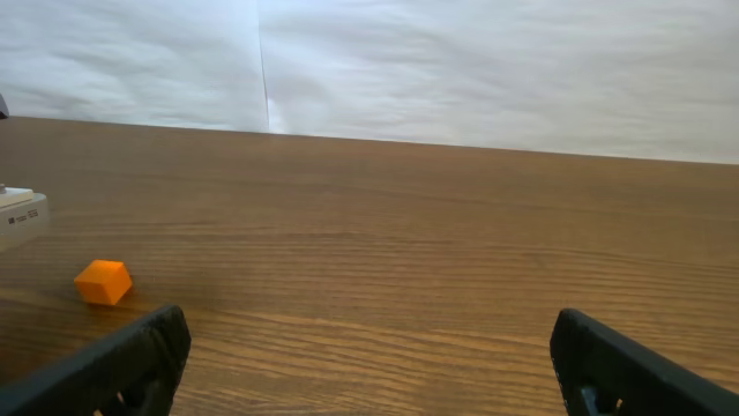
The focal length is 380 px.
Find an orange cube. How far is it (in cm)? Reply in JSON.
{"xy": [104, 281], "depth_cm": 31.0}
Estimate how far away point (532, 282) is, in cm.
35.9
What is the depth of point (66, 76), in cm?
63.5
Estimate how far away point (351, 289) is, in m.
0.35
